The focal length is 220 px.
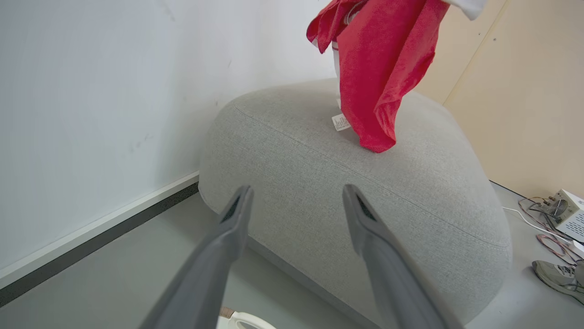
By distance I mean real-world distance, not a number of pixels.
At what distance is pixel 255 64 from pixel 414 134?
44.1 centimetres

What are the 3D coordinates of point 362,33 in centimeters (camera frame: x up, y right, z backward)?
(17.6, 8.7, -27.3)

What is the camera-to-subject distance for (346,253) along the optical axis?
0.344 meters

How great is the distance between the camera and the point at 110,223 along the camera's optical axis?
0.431 metres

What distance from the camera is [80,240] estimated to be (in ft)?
1.273

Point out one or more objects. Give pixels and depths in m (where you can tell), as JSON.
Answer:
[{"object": "red clothing", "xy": [383, 77], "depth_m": 0.289}, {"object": "seat", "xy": [320, 182], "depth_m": 0.342}, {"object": "shoe", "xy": [557, 276]}, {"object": "dark baseboard", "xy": [94, 244], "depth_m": 0.420}]

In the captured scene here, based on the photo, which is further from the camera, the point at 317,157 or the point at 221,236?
the point at 317,157

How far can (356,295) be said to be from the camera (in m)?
0.363

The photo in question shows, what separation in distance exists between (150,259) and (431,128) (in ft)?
2.169

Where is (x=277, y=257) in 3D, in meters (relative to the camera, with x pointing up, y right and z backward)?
(-0.164, -0.031, -0.439)

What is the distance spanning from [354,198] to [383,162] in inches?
10.82

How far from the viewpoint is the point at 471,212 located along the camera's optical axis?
0.308 m

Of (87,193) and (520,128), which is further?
(520,128)

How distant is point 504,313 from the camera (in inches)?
23.86

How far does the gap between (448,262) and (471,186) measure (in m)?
0.131

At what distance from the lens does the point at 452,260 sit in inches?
11.50

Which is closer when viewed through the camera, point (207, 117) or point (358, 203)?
point (358, 203)

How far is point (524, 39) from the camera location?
1.038 meters
